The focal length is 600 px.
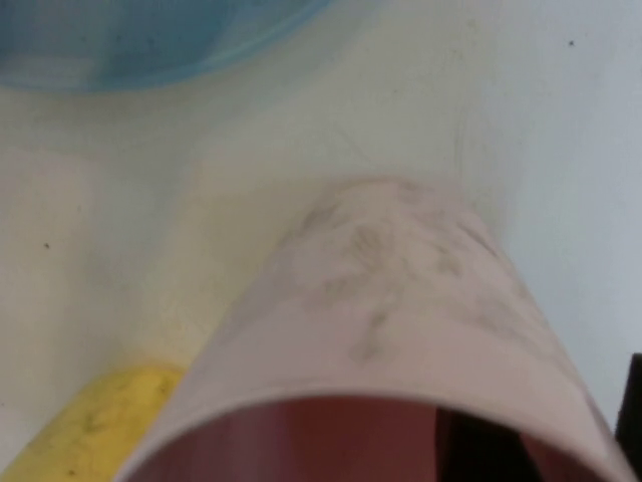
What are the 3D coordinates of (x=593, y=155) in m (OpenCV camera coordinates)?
(0.073, -0.025, 0.161)

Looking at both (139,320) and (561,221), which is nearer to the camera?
(561,221)

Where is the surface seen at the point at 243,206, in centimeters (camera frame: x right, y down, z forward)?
(-2.2, -1.3, 18.3)

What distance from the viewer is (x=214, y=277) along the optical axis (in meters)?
0.195

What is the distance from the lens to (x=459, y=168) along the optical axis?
16.8 cm

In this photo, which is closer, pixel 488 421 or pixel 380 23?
pixel 488 421

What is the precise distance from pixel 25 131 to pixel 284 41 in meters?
0.084

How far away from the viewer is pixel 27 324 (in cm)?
22.2

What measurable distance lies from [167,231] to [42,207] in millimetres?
41

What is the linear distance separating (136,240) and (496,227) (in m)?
0.110

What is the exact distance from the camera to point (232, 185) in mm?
181

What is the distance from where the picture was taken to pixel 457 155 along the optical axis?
0.167m

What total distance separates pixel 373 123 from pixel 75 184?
0.094m

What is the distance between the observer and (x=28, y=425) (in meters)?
0.249

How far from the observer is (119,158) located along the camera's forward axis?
0.181 meters

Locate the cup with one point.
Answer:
(401,300)

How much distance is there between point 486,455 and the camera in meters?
0.078

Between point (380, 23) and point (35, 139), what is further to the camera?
point (35, 139)
